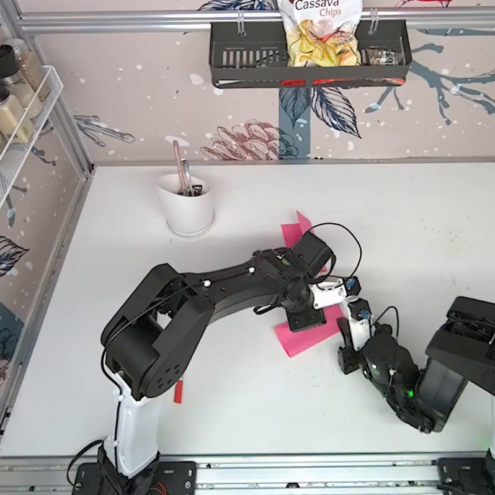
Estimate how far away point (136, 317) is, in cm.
52.4
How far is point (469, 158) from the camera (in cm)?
126.7
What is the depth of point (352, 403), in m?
0.843
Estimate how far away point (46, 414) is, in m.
0.822
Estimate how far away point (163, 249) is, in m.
1.086
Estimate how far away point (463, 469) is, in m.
0.759
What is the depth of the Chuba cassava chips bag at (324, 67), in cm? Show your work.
Endpoints: (288, 68), (360, 66)
Physical span: about 14.4 cm
Apparent span = sqrt((360 - 288)^2 + (68 - 66)^2) = 72 px
Focal length: about 450 px
Distance = focal length * physical span / apparent span = 450 * 14.4 / 72 = 90.0 cm
